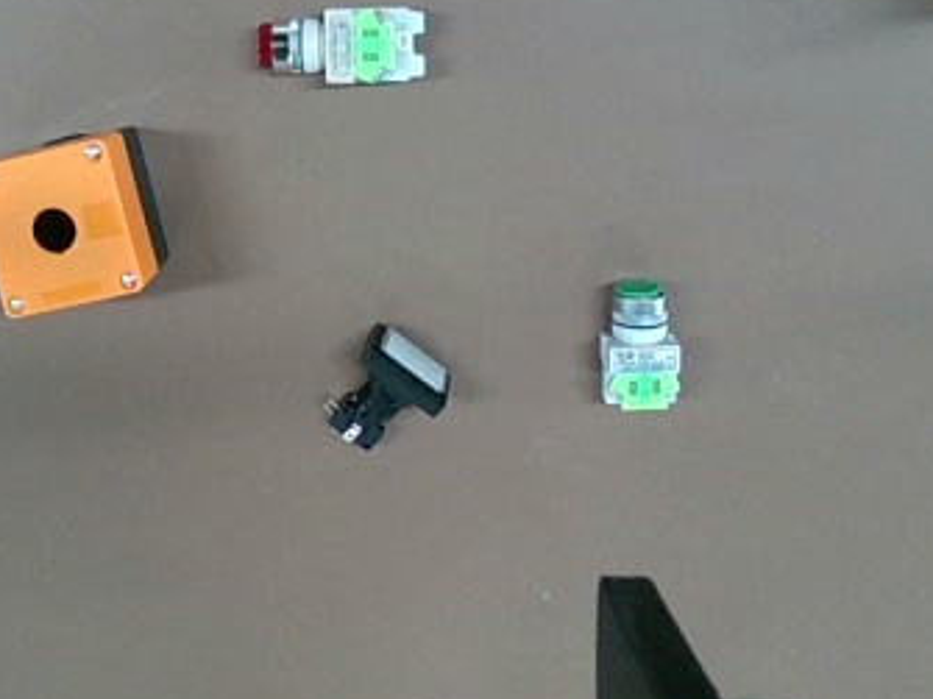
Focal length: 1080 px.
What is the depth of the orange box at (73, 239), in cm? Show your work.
Real size ≈ 7.7 cm
Opposite edges: (48, 146), (90, 302)
Apparent size = √((90 - 48)² + (302 - 146)²) = 162 px
Depth = focal length · real size / apparent size = 1080 · 7.7 / 162 = 51.3 cm
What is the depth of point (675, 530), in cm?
59.8
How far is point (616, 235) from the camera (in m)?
0.571
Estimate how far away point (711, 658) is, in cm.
61.1
